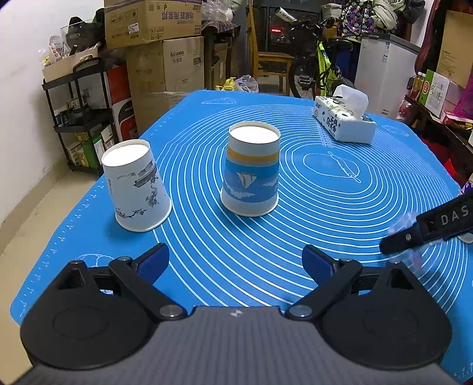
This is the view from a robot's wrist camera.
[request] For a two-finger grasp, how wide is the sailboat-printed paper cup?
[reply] 0.053 metres
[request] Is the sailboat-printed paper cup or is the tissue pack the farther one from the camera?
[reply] the tissue pack
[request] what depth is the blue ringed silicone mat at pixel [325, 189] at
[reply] 0.267 metres
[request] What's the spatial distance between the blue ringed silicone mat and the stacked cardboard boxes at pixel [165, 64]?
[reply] 0.868 metres
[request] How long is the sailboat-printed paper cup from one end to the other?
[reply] 0.098 metres
